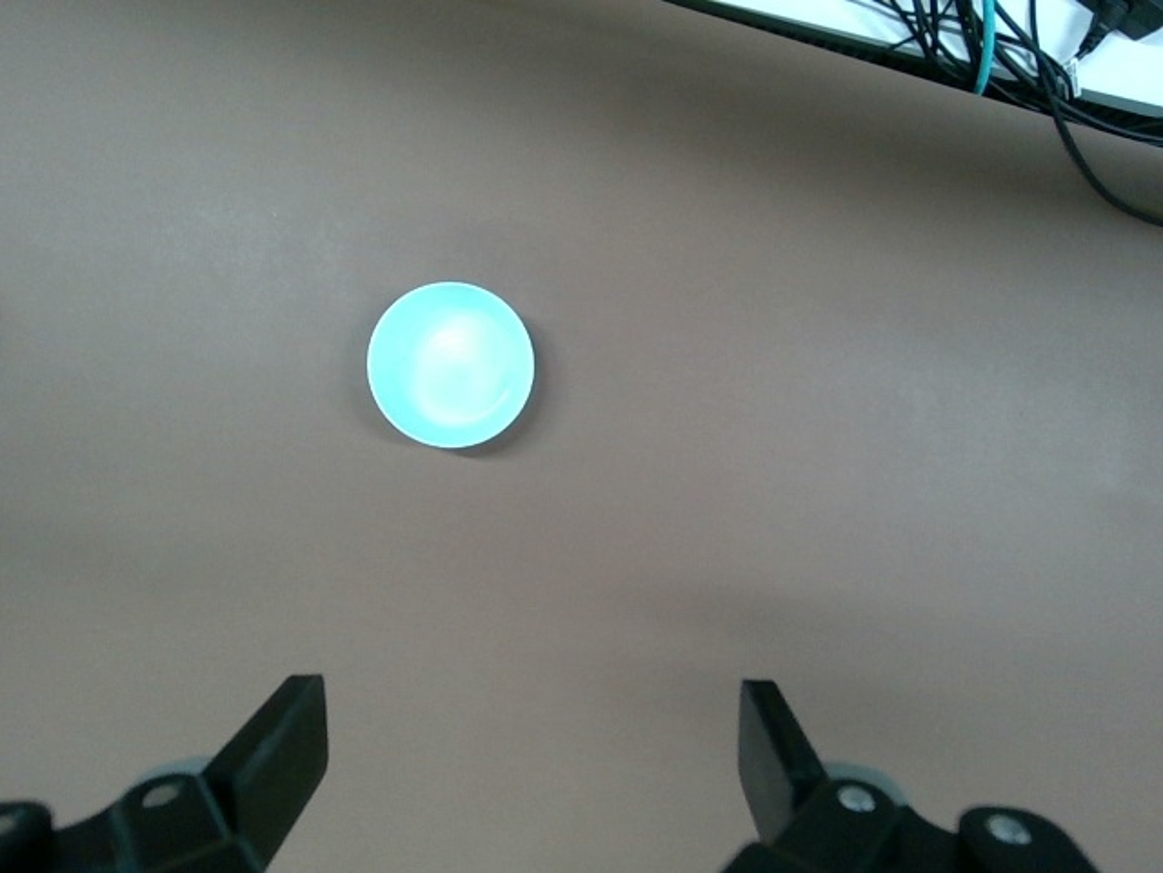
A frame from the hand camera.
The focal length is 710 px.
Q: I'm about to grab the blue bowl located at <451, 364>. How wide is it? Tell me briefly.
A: Approximately 123mm.
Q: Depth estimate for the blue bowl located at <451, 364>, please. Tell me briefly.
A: I'd estimate 541mm.
